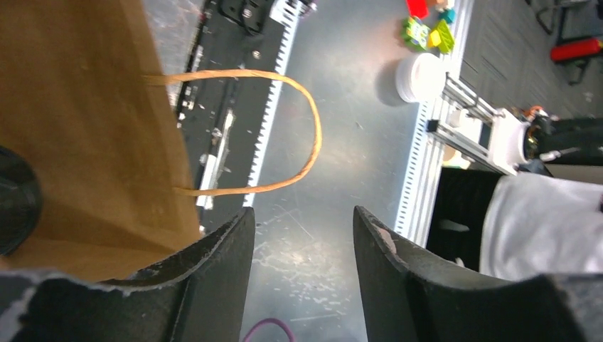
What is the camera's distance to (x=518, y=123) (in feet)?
2.660

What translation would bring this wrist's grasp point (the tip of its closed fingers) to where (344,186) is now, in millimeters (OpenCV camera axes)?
(71, 7, 407)

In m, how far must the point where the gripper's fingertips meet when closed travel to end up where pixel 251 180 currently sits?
0.311

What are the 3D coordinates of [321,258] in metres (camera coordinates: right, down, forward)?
(0.027, 0.150, 0.535)

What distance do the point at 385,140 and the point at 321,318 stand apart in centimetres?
35.4

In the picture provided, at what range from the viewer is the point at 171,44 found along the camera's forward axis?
378 mm

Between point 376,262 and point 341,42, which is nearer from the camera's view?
point 376,262

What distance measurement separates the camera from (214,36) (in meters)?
0.406

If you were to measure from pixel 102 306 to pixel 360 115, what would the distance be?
55.9cm

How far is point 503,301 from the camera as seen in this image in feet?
0.128

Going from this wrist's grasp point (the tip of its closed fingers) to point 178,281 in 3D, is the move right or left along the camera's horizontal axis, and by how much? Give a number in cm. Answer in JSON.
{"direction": "left", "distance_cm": 2.4}

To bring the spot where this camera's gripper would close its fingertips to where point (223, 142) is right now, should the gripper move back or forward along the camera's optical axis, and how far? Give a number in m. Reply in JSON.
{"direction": "forward", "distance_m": 0.272}

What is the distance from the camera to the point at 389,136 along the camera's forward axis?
24.39 inches

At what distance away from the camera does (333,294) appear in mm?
557

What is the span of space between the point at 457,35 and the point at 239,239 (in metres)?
0.814

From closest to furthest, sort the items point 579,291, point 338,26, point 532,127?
point 579,291
point 338,26
point 532,127

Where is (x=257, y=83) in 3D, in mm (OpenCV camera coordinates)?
(-71, -128, 445)

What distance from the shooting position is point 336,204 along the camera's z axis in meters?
0.548

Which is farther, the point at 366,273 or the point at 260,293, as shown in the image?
the point at 260,293

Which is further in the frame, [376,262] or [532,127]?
[532,127]

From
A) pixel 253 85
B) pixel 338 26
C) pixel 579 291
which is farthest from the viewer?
pixel 338 26

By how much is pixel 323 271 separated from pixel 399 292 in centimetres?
49.2

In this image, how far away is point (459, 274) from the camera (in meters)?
0.068

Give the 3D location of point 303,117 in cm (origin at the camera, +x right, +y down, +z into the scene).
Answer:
(-0.4, -8.8, 49.7)

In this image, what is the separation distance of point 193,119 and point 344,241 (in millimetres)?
337

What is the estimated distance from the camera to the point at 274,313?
0.489 m

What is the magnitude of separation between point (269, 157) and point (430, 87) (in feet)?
1.214
